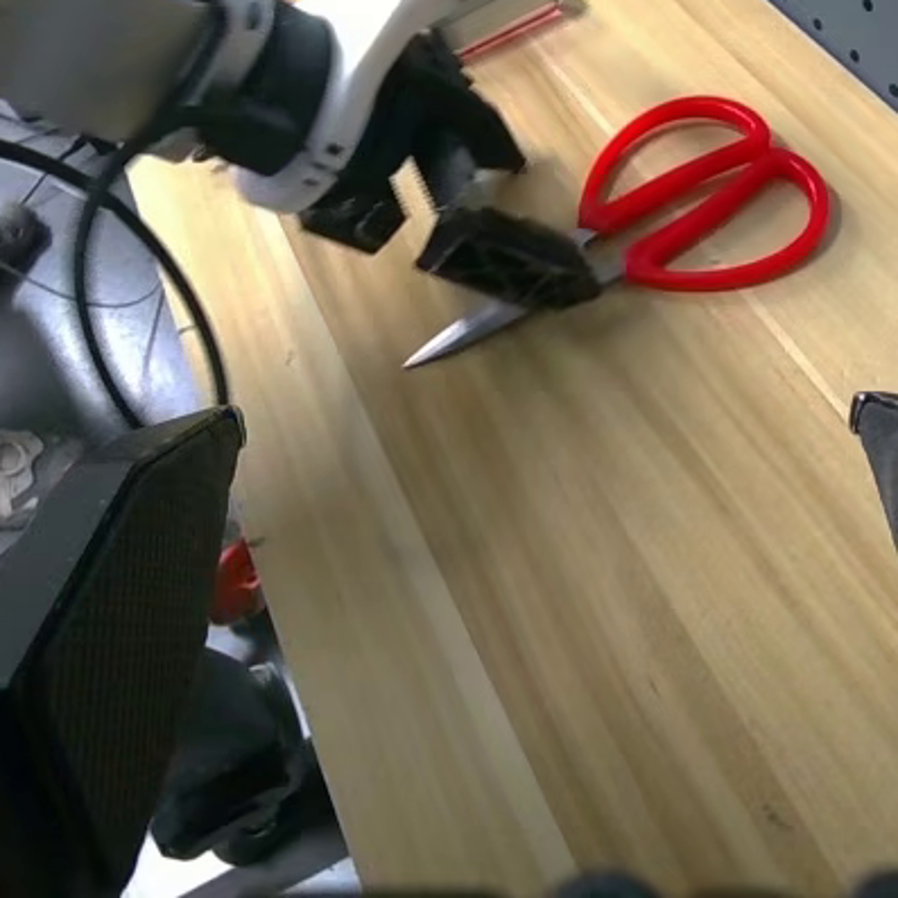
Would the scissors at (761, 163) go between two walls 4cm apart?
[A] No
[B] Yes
A
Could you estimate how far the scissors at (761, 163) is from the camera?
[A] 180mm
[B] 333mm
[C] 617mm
B
